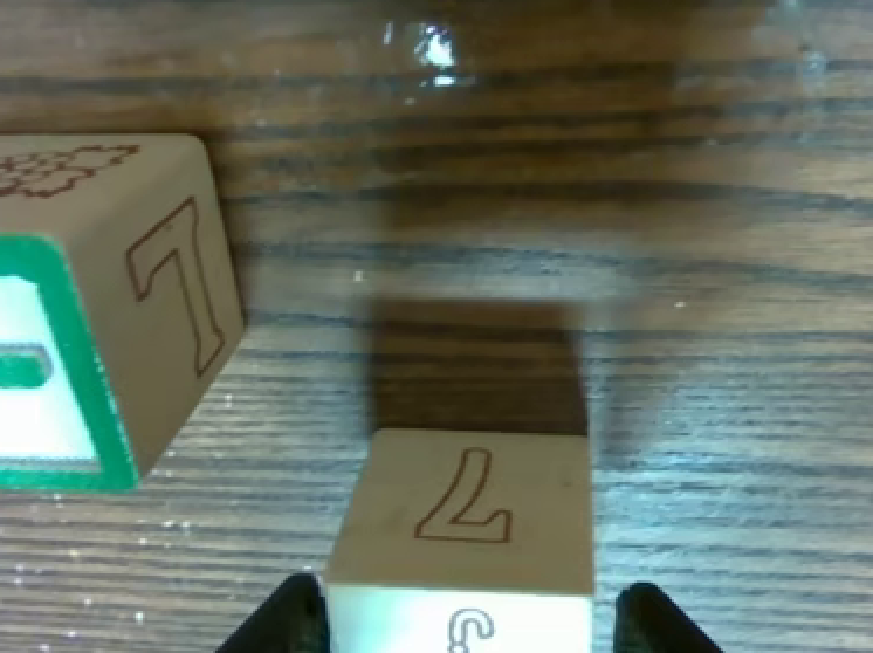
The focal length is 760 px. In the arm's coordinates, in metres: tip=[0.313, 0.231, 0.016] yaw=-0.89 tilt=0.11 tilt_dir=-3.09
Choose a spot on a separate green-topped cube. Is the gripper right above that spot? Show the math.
Separate green-topped cube: pixel (8, 286)
Where the gripper would land: (490, 619)
Gap right in the image ≈ -0.042 m
Gap up in the image ≈ 0.048 m
Image right, in the arm's axes = (cos(yaw), sin(yaw)) = (cos(-0.89), sin(-0.89)) = (0.629, -0.777)
Image up, in the arm's axes = (-sin(yaw), cos(yaw)) = (0.777, 0.629)
Move = gap right · image right + gap up · image up = -0.042 · (0.629, -0.777) + 0.048 · (0.777, 0.629) = (0.011, 0.063) m
New position = tip + move = (0.313, 0.231) + (0.011, 0.063) = (0.324, 0.294) m
Length of the move = √(0.011² + 0.063²) = 0.064 m
Lined up (within 0.02 m)? 0.064 ≥ 0.02, so no
